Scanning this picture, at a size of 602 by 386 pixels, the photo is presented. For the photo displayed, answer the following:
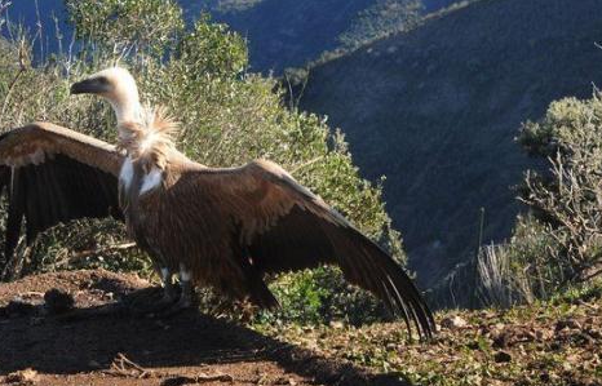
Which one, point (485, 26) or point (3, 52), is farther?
point (485, 26)

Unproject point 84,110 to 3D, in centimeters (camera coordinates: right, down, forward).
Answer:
(-222, -85, 1087)

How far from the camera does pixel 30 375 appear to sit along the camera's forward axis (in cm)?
585

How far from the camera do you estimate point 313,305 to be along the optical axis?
9.72 metres

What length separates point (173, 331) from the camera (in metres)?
6.84

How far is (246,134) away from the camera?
1098cm

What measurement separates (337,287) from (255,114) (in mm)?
3795

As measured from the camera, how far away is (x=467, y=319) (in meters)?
7.21

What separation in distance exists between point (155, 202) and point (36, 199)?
5.48 ft

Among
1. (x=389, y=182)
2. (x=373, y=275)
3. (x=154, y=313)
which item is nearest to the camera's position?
(x=373, y=275)

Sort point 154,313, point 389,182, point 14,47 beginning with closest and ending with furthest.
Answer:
point 154,313
point 14,47
point 389,182

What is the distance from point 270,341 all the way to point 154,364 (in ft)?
2.42

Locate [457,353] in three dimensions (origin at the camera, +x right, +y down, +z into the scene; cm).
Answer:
(90, 92, 609)

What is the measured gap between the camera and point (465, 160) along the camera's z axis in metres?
50.8

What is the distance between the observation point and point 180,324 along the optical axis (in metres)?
6.96

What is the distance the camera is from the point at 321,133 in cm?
1230

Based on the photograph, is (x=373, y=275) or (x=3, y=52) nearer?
(x=373, y=275)

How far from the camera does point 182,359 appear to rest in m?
6.23

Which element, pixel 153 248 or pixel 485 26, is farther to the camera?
pixel 485 26

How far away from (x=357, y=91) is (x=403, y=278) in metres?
57.7

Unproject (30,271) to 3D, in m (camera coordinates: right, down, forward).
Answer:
(-2.50, 0.73, 9.80)

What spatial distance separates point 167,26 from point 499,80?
43.3 meters

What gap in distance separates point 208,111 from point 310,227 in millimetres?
4993
